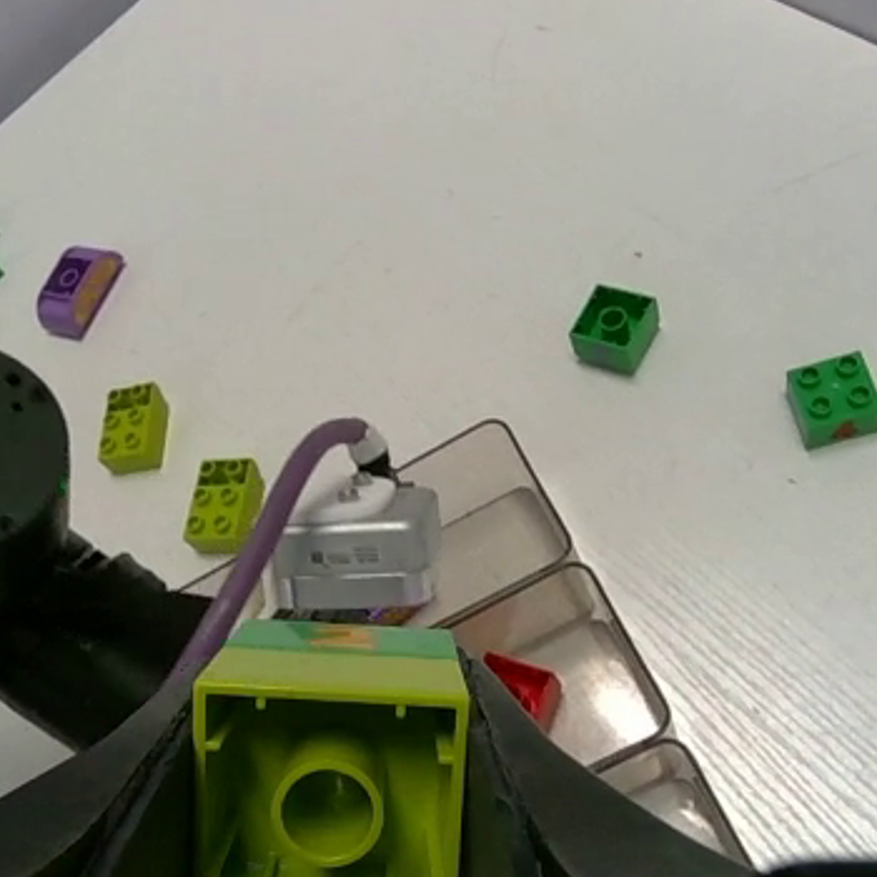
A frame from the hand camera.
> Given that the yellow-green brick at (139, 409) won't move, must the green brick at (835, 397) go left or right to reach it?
left
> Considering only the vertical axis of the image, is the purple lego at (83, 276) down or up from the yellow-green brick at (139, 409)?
up
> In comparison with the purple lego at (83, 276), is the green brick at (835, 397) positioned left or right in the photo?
right
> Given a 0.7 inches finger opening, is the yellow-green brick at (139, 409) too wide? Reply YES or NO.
YES
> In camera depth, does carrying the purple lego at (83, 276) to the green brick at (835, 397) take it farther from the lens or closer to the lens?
closer
